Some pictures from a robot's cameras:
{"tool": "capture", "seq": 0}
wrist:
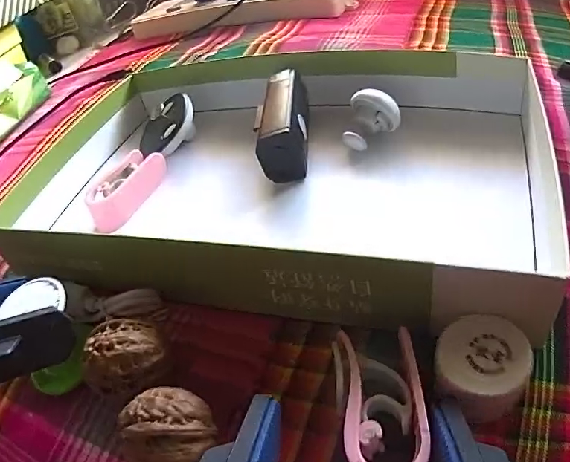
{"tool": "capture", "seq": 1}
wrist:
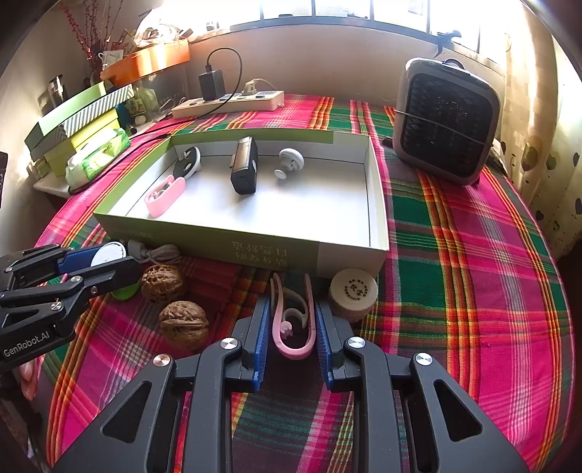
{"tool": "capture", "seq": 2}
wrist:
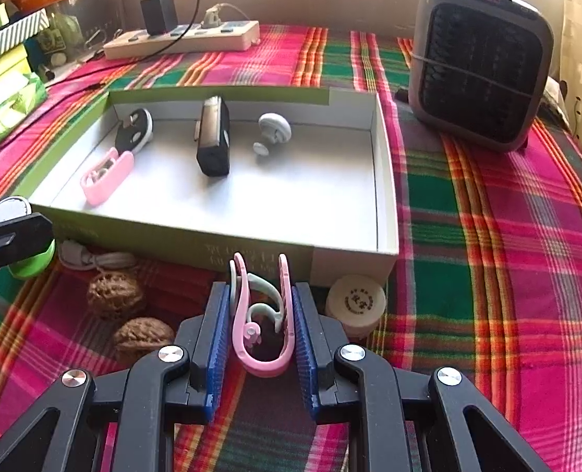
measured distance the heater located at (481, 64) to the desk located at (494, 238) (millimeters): 128
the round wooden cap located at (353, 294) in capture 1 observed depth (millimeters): 112
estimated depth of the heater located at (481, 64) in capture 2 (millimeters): 185
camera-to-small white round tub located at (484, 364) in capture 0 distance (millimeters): 107
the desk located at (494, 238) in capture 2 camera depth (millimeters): 181
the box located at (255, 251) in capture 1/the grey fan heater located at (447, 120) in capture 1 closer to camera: box
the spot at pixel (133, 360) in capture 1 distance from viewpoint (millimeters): 105
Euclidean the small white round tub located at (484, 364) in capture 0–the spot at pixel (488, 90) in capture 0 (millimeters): 159
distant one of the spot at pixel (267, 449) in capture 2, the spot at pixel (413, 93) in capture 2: spot at pixel (413, 93) in capture 2
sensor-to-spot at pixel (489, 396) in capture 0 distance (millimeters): 101
